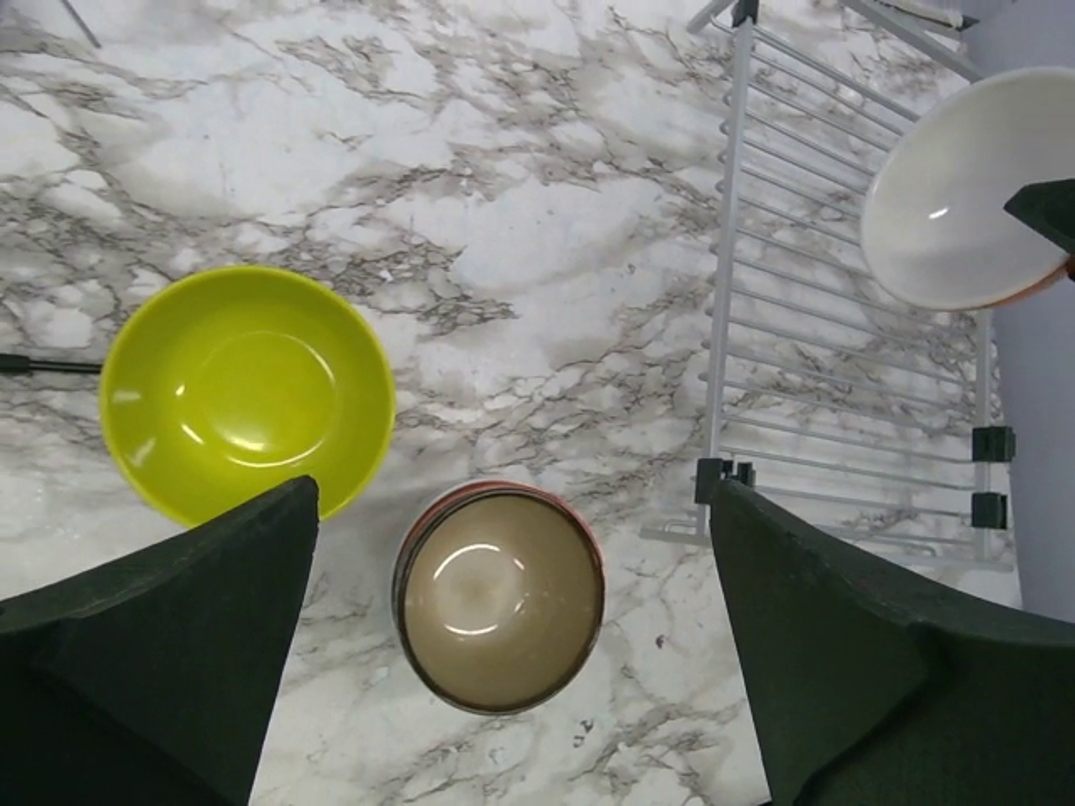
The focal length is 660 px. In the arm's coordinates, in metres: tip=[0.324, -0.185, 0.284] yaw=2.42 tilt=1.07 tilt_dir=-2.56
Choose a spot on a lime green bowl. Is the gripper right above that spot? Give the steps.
Lime green bowl: at (247, 382)
Where the gripper would land: (334, 497)
Error right in the picture ≈ -0.053 m
Error up in the picture ≈ 0.053 m
Picture right, in the arm's axes = (cos(yaw), sin(yaw)) = (cos(2.42), sin(2.42)) = (-0.751, 0.661)
Picture up, in the arm's axes = (-sin(yaw), cos(yaw)) = (-0.661, -0.751)
Move = error right * picture right + error up * picture up = -0.053 * (-0.751, 0.661) + 0.053 * (-0.661, -0.751) = (0.005, -0.075) m
Goal = tip + move = (0.324, -0.185) + (0.005, -0.075) = (0.329, -0.260) m
Distance to move = sqrt(0.005^2 + (-0.075)^2) = 0.075 m
Lined up (within 0.02 m)? 0.075 >= 0.02, so no
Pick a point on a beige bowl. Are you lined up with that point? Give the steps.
Beige bowl: at (498, 580)
Where the gripper would land: (334, 497)
Error right in the picture ≈ 0.088 m
Error up in the picture ≈ -0.047 m
Picture right, in the arm's axes = (cos(yaw), sin(yaw)) = (cos(2.42), sin(2.42)) = (-0.751, 0.661)
Picture up, in the arm's axes = (-sin(yaw), cos(yaw)) = (-0.661, -0.751)
Move = error right * picture right + error up * picture up = 0.088 * (-0.751, 0.661) + (-0.047) * (-0.661, -0.751) = (-0.035, 0.093) m
Goal = tip + move = (0.324, -0.185) + (-0.035, 0.093) = (0.289, -0.092) m
Distance to move = sqrt((-0.035)^2 + 0.093^2) = 0.099 m
Lined up (within 0.02 m)? 0.099 >= 0.02, so no
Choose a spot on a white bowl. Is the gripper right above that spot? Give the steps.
White bowl: at (943, 244)
Where the gripper would land: (334, 497)
Error right in the picture ≈ 0.262 m
Error up in the picture ≈ 0.128 m
Picture right, in the arm's axes = (cos(yaw), sin(yaw)) = (cos(2.42), sin(2.42)) = (-0.751, 0.661)
Picture up, in the arm's axes = (-sin(yaw), cos(yaw)) = (-0.661, -0.751)
Move = error right * picture right + error up * picture up = 0.262 * (-0.751, 0.661) + 0.128 * (-0.661, -0.751) = (-0.281, 0.077) m
Goal = tip + move = (0.324, -0.185) + (-0.281, 0.077) = (0.043, -0.108) m
Distance to move = sqrt((-0.281)^2 + 0.077^2) = 0.291 m
Lined up (within 0.02 m)? 0.291 >= 0.02, so no
